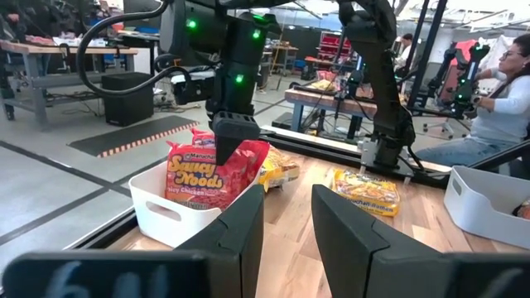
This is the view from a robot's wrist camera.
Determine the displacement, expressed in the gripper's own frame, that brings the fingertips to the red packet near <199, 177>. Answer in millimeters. 115 mm left / 125 mm down / 281 mm forward
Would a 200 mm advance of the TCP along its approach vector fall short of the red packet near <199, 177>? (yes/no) yes
